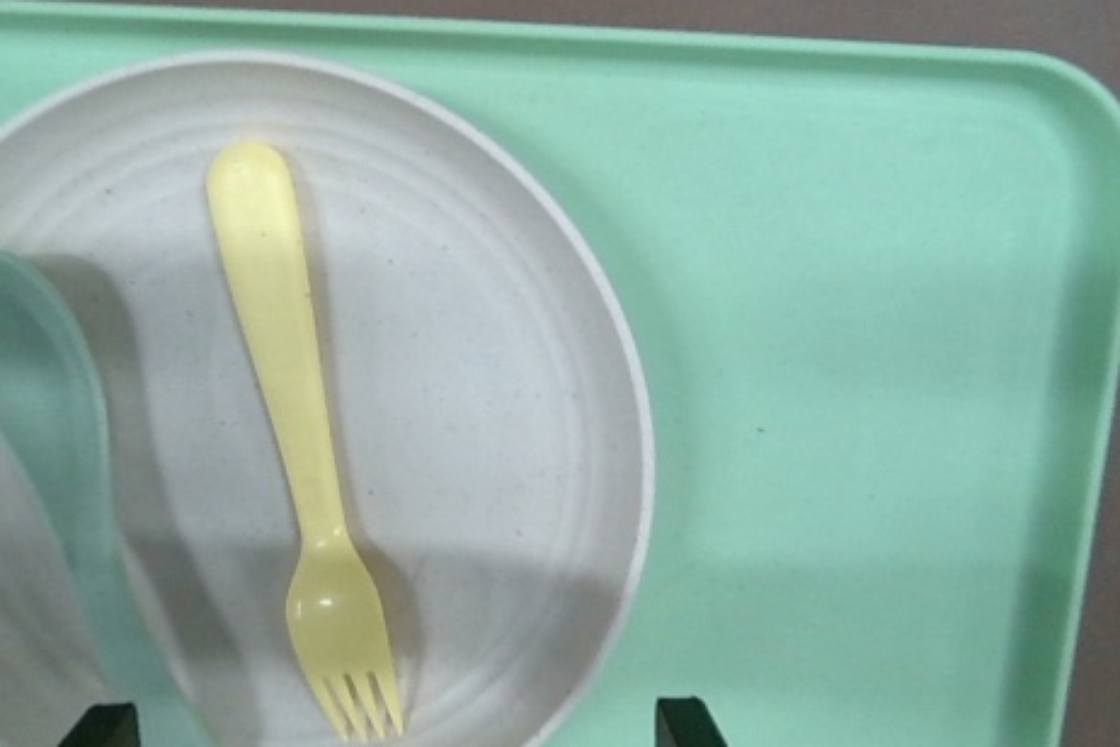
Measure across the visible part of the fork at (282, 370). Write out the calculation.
True size: about 15.9 cm
Opposite edges: (235, 144), (360, 737)
Apparent size = sqrt((360 - 235)^2 + (737 - 144)^2) = 606 px
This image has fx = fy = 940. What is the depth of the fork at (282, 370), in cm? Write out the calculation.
Distance from the camera = focal length * true size / apparent size = 940 * 15.9 / 606 = 24.7 cm
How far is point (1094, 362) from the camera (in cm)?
23.1
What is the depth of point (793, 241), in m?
0.235
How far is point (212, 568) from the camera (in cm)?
25.3
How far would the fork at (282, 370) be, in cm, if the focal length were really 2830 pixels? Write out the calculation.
Distance from the camera = focal length * true size / apparent size = 2830 * 15.9 / 606 = 74.3 cm
